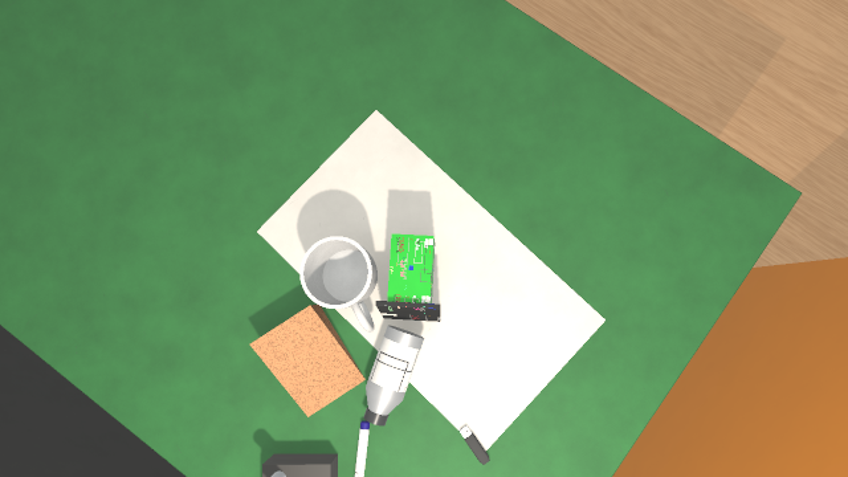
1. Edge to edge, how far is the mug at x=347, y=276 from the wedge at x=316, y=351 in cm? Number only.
1.3
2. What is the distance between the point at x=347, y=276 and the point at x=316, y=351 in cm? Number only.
10.9
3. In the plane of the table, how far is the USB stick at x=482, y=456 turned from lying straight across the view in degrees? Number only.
55
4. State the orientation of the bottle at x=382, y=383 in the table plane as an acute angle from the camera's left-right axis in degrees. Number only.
70
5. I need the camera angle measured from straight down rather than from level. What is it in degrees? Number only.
7
